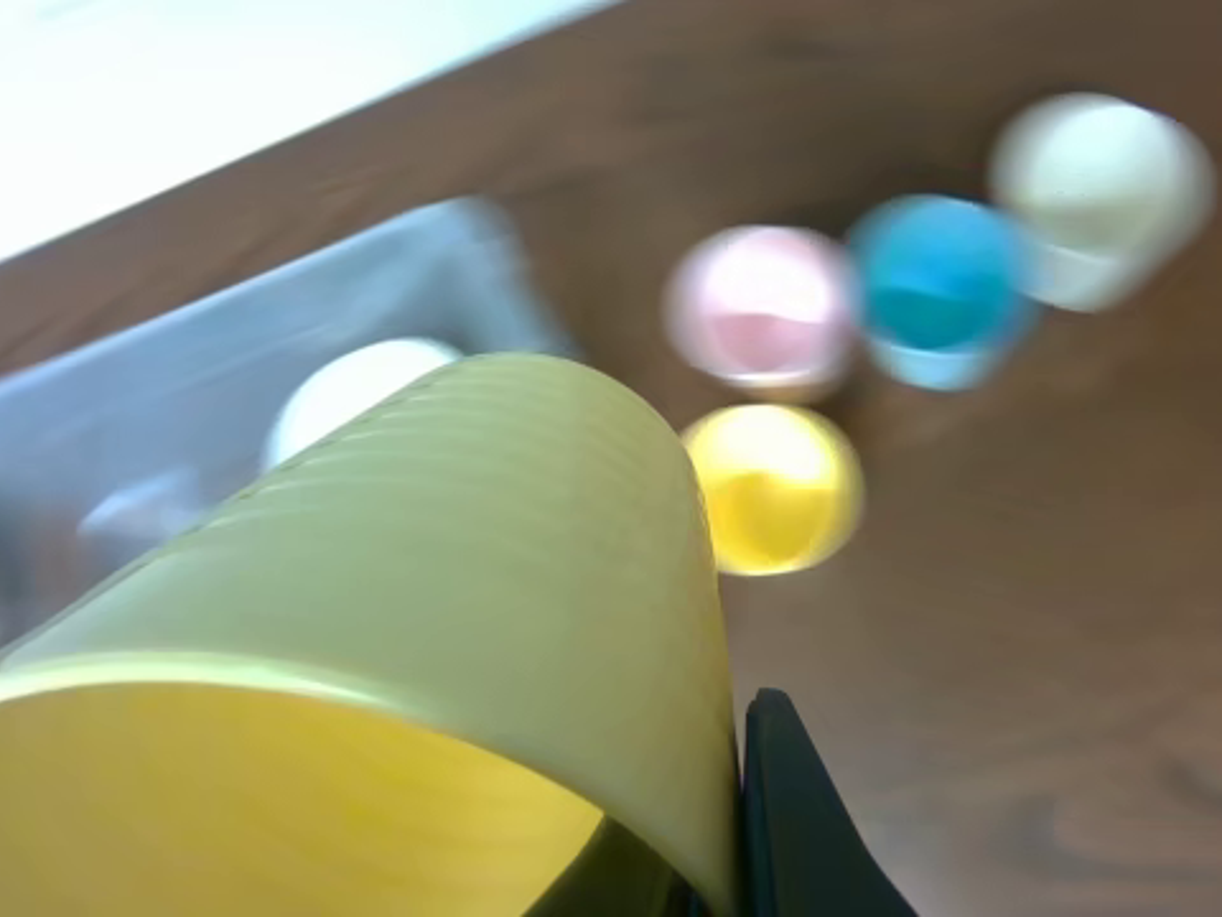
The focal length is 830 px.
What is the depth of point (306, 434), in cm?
44.5
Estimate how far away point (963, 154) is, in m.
0.46
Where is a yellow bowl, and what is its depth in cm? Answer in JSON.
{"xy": [775, 462], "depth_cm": 38.5}
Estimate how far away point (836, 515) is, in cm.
35.4
